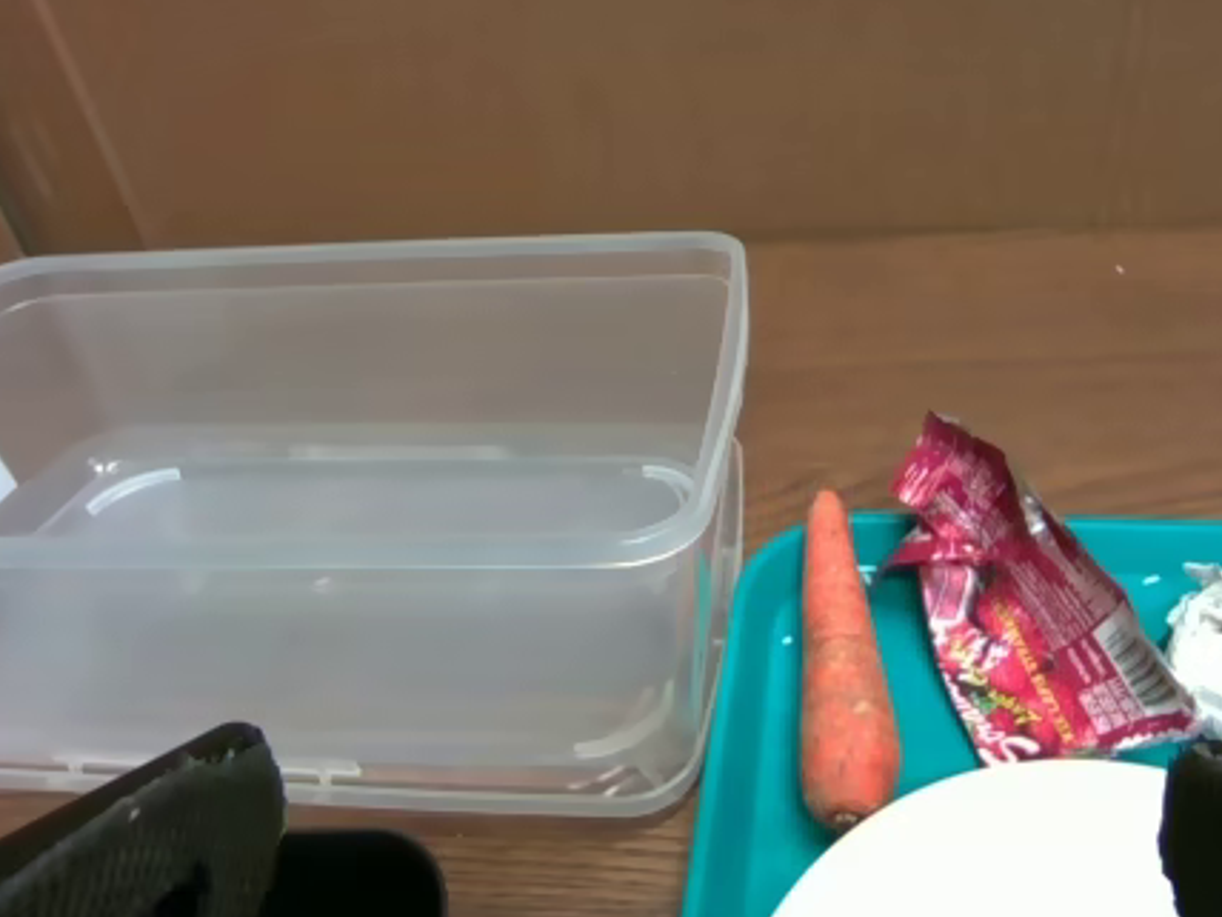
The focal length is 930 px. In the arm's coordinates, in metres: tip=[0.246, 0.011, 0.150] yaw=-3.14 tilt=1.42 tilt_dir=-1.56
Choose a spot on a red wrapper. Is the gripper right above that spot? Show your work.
Red wrapper: at (1060, 687)
Going straight down, the gripper lands: below the picture
Gap right in the picture ≈ 0.093 m
Gap up in the picture ≈ 0.129 m
Picture right, in the arm's axes = (cos(yaw), sin(yaw)) = (cos(-3.14), sin(-3.14)) = (-1.000, -0.002)
Picture up, in the arm's axes = (-sin(yaw), cos(yaw)) = (0.002, -1.000)
Move = gap right × picture right + gap up × picture up = 0.093 × (-1.000, -0.002) + 0.129 × (0.002, -1.000) = (-0.093, -0.129) m
Goal = tip + move = (0.246, 0.011) + (-0.093, -0.129) = (0.153, -0.118) m
Length of the move = √((-0.093)² + (-0.129)²) = 0.159 m
Lined up (within 0.02 m)? 0.159 ≥ 0.02, so no
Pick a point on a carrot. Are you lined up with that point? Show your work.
Carrot: at (846, 707)
Going straight down, the gripper lands: below the picture
Gap right in the picture ≈ 0.027 m
Gap up in the picture ≈ 0.115 m
Picture right, in the arm's axes = (cos(yaw), sin(yaw)) = (cos(-3.14), sin(-3.14)) = (-1.000, -0.002)
Picture up, in the arm's axes = (-sin(yaw), cos(yaw)) = (0.002, -1.000)
Move = gap right × picture right + gap up × picture up = 0.027 × (-1.000, -0.002) + 0.115 × (0.002, -1.000) = (-0.027, -0.115) m
Goal = tip + move = (0.246, 0.011) + (-0.027, -0.115) = (0.219, -0.104) m
Length of the move = √((-0.027)² + (-0.115)²) = 0.118 m
Lined up (within 0.02 m)? 0.118 ≥ 0.02, so no
